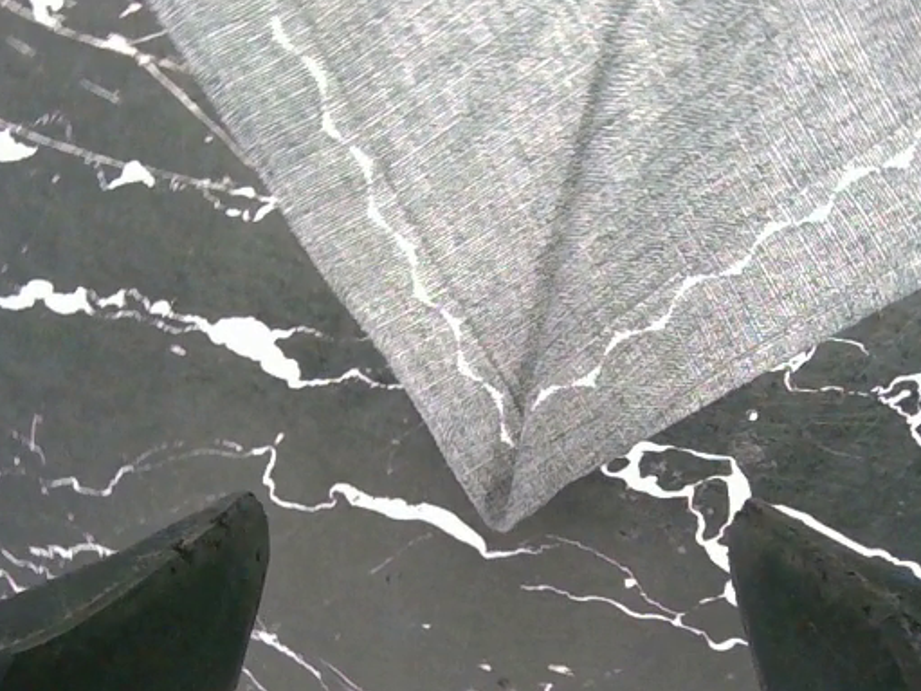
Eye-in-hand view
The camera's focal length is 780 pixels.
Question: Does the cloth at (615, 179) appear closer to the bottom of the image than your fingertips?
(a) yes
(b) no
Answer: b

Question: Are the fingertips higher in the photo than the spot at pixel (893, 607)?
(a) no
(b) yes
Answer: b

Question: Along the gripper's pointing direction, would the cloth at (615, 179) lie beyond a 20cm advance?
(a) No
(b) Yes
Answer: a

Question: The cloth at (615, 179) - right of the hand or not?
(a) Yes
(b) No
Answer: a

